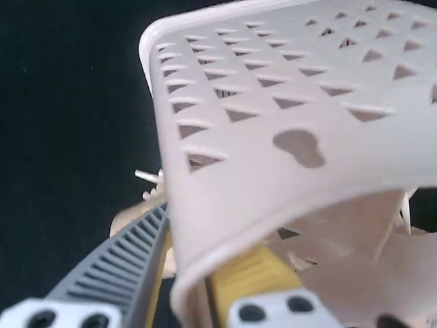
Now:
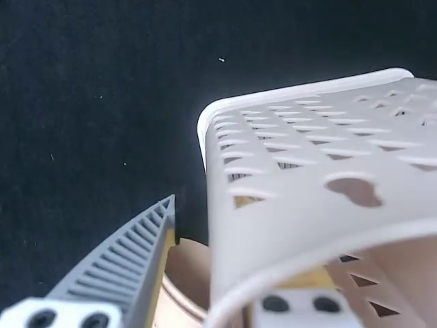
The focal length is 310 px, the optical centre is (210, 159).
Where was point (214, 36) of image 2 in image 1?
out of view
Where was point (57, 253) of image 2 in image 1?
[61, 163]
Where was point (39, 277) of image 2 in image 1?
[50, 185]
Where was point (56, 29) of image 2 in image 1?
out of view
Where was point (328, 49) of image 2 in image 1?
out of view
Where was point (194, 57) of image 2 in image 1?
out of view
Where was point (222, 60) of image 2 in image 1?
out of view
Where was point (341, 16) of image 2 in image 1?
out of view
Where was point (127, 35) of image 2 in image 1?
out of view
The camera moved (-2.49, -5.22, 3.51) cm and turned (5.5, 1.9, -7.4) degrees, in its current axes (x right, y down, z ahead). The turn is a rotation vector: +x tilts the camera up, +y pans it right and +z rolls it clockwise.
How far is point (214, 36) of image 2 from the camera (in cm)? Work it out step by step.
Same point in image 1: out of view, so can't triangulate
Estimated depth ≈ 20.1 cm
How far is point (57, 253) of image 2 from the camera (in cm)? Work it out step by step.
Same point in image 1: (61, 163)
Lens distortion: small
Without the rotation = (61, 163) rotated by (-5.5, -1.9, 7.4) degrees = (47, 173)
Disparity in y = 173 - 253 = -80 px
Pixels from centre = 173 - 159 = 14 px
Depth = (focal length · move down - pixels from centre · move ahead) / disparity = (310 · (-5.22) - 14 · 3.51) / (-80) = (-1618.2 - 49.14) / (-80) = -1667.34 / (-80) = 20.8 cm
